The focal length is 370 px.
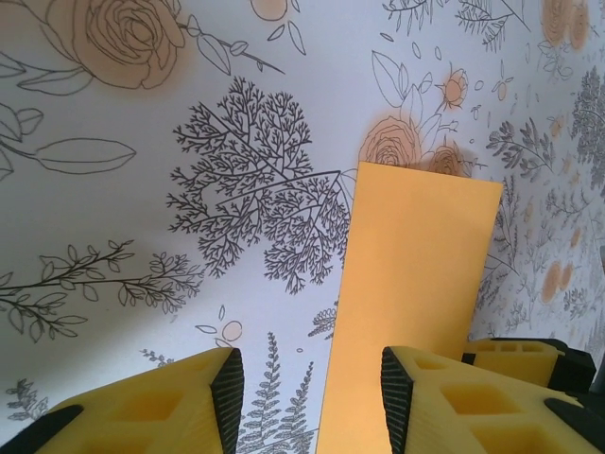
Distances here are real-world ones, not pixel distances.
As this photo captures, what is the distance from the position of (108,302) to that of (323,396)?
0.102 m

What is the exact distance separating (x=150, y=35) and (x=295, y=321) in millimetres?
102

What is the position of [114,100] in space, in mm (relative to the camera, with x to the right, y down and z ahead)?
(-45, -30, 87)

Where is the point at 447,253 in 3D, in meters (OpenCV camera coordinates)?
(0.067, 0.012, 0.173)

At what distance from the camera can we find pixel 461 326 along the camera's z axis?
19.5 centimetres

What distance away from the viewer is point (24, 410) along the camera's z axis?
0.089 meters

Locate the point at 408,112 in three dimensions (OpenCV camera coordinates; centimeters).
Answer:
(4.3, -4.9, 15.5)

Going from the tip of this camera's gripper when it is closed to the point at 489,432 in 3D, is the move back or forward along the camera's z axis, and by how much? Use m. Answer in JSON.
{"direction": "back", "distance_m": 0.037}

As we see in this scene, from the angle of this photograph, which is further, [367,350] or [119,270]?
[367,350]

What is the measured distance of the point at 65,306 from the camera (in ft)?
0.294

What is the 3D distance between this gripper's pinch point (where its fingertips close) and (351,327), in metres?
0.068

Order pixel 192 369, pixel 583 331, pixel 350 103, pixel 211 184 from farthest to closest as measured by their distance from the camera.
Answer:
pixel 583 331 → pixel 350 103 → pixel 211 184 → pixel 192 369

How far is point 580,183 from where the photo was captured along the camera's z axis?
320 millimetres

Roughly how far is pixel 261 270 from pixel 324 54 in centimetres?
7.5

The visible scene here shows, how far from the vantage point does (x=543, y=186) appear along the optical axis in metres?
0.267

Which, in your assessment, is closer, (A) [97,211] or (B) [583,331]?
(A) [97,211]

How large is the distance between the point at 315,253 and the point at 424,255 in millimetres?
59

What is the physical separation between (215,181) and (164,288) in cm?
3.4

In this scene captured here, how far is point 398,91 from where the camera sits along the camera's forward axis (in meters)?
0.148

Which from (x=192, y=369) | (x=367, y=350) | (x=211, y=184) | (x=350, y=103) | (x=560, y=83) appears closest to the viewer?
(x=192, y=369)

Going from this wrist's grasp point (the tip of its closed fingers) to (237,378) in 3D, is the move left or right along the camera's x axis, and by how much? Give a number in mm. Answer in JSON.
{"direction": "left", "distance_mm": 18}

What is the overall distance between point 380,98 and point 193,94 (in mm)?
75

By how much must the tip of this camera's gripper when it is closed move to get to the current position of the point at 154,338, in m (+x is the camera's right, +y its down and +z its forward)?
(-0.045, -0.003, 0.012)

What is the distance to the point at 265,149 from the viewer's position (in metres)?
0.116

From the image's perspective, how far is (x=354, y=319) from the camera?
0.518 ft

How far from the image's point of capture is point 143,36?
88 mm
